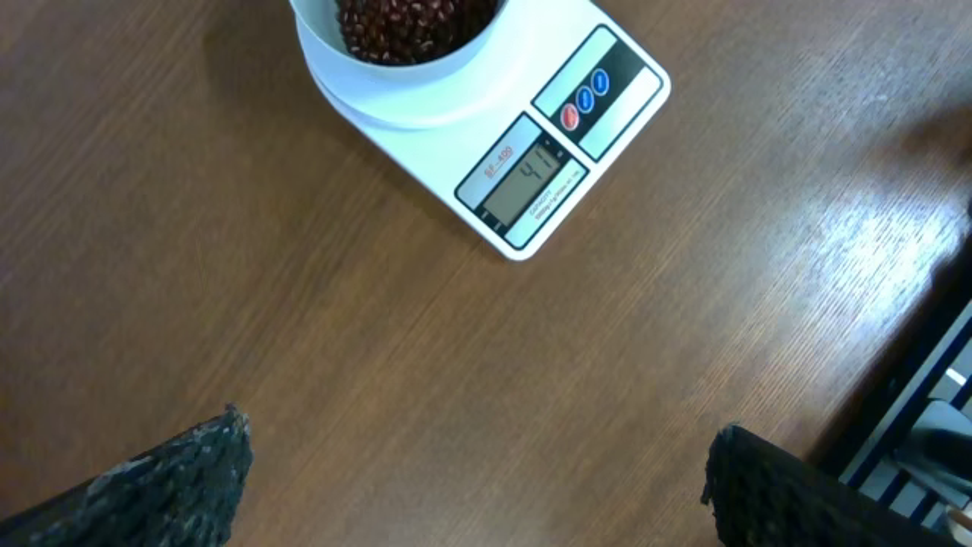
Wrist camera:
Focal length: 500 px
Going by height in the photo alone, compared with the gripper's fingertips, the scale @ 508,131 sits higher.
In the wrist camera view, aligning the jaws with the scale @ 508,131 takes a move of 1.3 centimeters right and 1.8 centimeters up.
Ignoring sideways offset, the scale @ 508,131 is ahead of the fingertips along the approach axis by 23.9 centimeters.
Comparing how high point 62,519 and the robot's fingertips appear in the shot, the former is lower.
